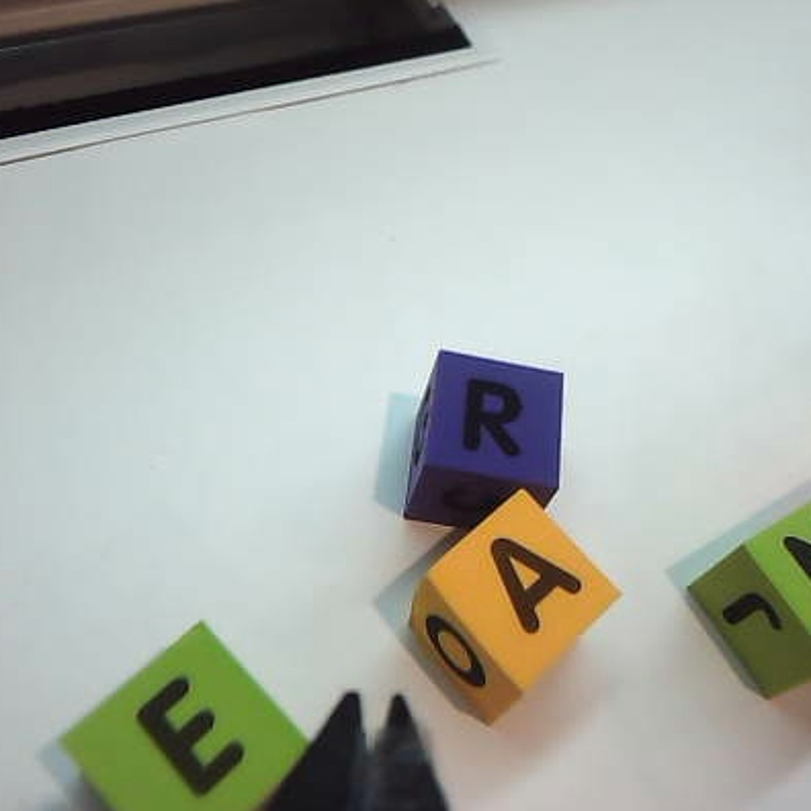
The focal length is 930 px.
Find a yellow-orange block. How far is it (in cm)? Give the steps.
Pixel: (506, 603)
Opposite edges: (440, 664), (572, 541)
Apparent span = √((572 - 440)² + (664 - 541)²) = 180 px
Actual span ≈ 6.4 cm
Distance = focal length × actual span / apparent span = 930 × 6.4 / 180 = 33.1 cm
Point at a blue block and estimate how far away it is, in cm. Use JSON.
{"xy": [488, 439], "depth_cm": 33.6}
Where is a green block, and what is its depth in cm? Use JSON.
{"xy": [187, 750], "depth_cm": 26.2}
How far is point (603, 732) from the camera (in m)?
0.34
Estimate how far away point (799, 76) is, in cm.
57.7
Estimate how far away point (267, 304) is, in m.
0.41
